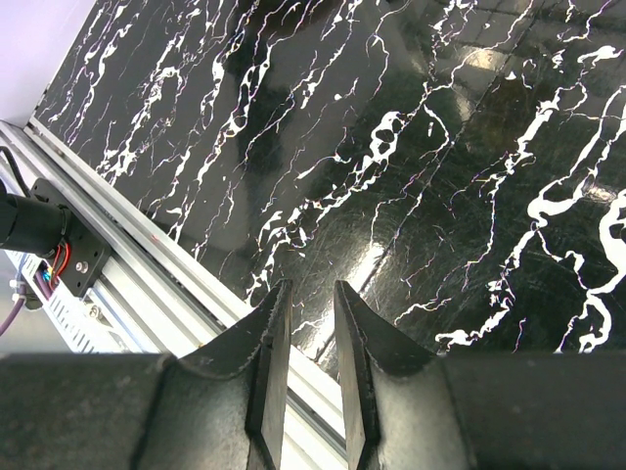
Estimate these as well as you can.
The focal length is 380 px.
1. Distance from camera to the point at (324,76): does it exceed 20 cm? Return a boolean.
true
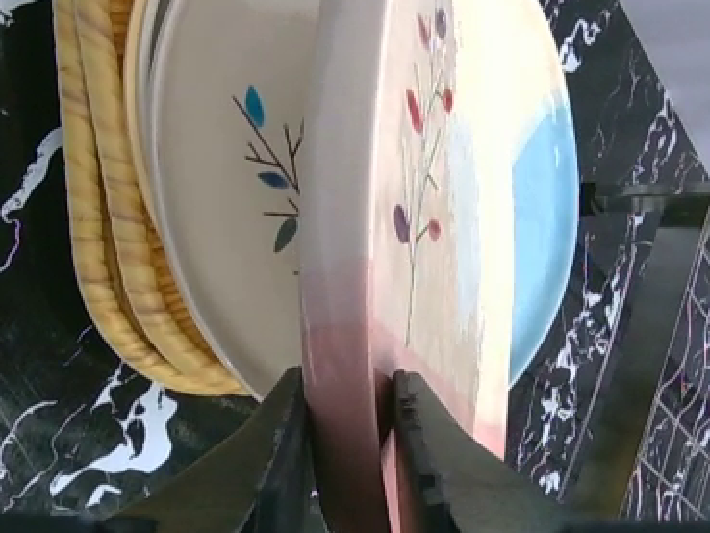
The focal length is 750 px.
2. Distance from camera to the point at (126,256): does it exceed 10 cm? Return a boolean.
true
